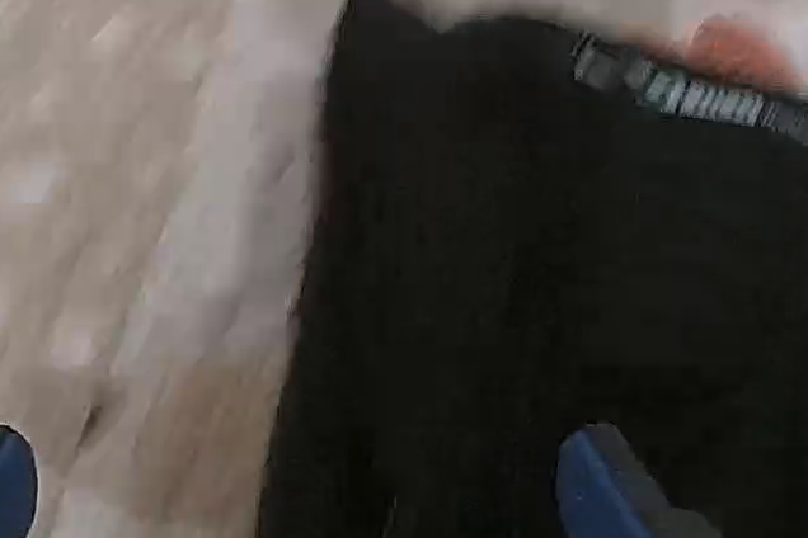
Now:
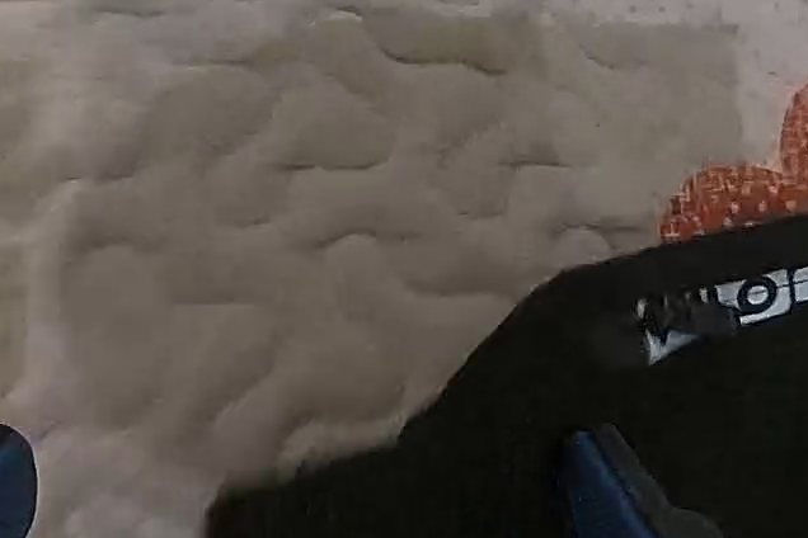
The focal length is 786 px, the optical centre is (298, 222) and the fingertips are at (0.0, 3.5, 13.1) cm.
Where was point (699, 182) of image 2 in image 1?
[633, 30]
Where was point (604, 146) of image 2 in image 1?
out of view
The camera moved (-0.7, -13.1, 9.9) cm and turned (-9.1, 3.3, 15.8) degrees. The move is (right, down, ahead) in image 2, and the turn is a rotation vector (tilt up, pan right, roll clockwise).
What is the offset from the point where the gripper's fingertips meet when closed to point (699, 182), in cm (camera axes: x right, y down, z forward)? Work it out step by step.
In image 1: (633, 30)
Lens distortion: too large to triangulate
Depth ≈ 15.4 cm
Right of the camera ≈ 8.7 cm
Down from the camera ≈ -0.9 cm
Offset = (right, down, depth) − fingertips = (8.7, -0.9, 15.4) − (0.0, 3.5, 13.1) = (8.7, -4.4, 2.3) cm
Between the fingers? no
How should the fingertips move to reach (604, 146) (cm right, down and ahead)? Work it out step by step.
In image 1: out of view, so can't triangulate
Depth ≈ 15.4 cm
Right of the camera ≈ 6.4 cm
Down from the camera ≈ -1.6 cm
Offset = (right, down, depth) − fingertips = (6.4, -1.6, 15.4) − (0.0, 3.5, 13.1) = (6.4, -5.1, 2.3) cm
Between the fingers? no
